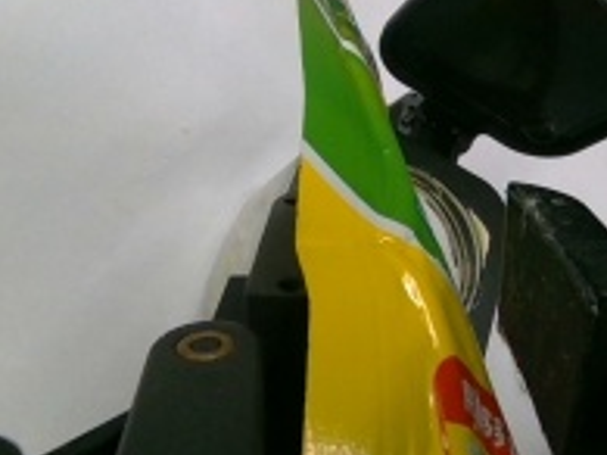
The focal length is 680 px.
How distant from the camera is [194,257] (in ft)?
0.868

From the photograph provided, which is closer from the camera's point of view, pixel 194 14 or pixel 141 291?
pixel 141 291

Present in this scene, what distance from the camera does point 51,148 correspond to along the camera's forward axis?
0.832 feet

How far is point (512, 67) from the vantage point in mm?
186

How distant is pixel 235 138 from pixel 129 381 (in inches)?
4.10

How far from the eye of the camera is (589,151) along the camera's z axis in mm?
358

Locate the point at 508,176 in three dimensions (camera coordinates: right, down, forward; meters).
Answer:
(0.104, -0.026, 0.334)

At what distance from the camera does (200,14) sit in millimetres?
289

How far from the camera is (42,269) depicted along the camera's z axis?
243mm

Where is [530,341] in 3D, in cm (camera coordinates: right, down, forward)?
(3.4, 1.7, 9.7)

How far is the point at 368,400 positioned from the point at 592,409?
0.029 m

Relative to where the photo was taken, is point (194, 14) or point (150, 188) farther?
point (194, 14)

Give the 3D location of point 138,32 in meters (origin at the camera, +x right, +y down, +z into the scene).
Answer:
(-0.065, -0.078, 0.277)

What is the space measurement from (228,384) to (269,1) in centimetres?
26.1

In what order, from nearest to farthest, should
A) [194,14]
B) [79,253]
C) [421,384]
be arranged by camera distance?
[421,384] → [79,253] → [194,14]

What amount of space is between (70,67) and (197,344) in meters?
0.214

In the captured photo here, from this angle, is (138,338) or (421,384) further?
(138,338)

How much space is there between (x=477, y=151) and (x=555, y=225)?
0.245 m

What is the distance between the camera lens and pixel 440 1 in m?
0.174

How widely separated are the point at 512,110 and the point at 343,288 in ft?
0.457

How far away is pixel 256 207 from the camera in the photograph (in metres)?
0.279

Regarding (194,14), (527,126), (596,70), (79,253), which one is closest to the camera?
(596,70)

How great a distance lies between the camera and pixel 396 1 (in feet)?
1.086
